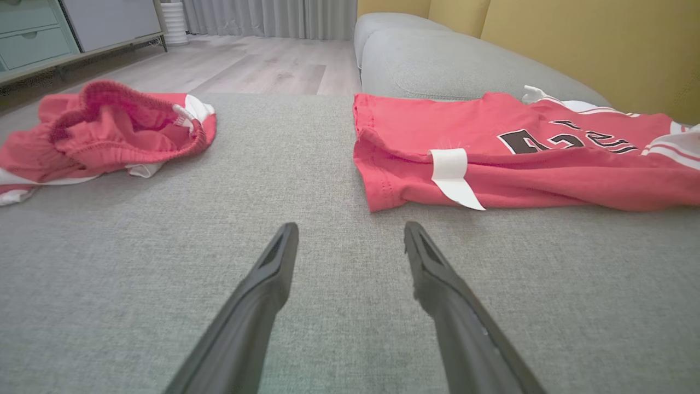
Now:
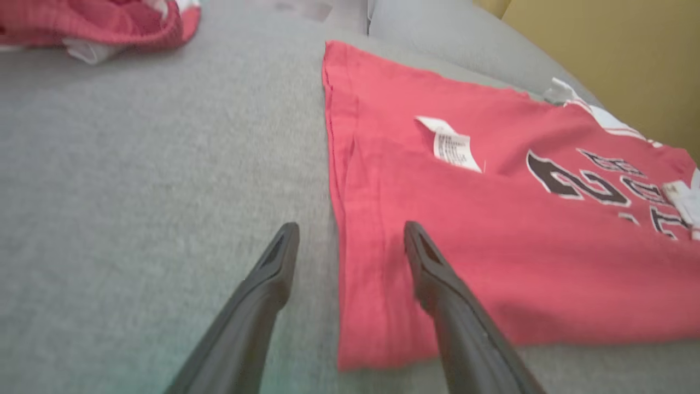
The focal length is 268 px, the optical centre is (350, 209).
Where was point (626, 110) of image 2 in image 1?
[621, 90]
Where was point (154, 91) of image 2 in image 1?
[193, 189]
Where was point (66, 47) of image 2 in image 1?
[128, 169]
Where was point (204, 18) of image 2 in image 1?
[219, 122]
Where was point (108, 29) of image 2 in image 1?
[154, 151]
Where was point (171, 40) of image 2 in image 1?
[199, 146]
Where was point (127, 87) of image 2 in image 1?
[175, 190]
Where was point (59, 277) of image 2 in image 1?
[151, 330]
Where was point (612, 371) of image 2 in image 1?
[599, 342]
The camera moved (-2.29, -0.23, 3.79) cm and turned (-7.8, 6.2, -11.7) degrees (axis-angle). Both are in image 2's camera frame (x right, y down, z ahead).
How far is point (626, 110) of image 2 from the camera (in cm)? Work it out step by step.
In image 1: (621, 90)
Lens distortion: too large to triangulate
Depth ~ 63.1 cm
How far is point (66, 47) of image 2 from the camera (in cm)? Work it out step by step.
In image 1: (128, 169)
Lens distortion: too large to triangulate
Depth ~ 14.8 cm
